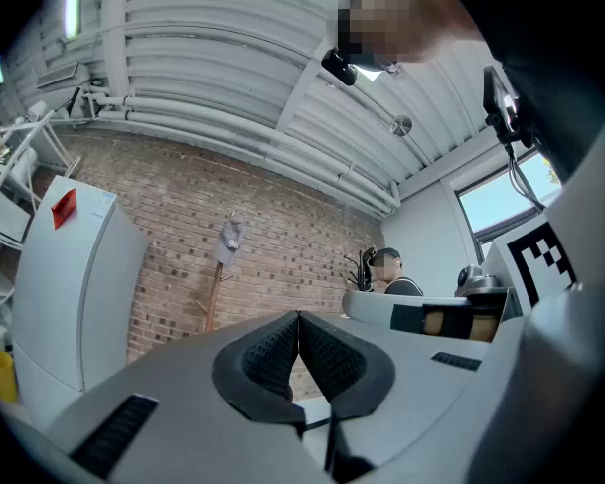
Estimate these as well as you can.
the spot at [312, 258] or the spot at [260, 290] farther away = the spot at [312, 258]
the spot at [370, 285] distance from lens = 1.3 meters
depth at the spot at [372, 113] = 1.2 meters
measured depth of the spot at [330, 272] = 1.5 meters
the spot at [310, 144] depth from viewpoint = 1.5 meters
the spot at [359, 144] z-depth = 1.5 meters
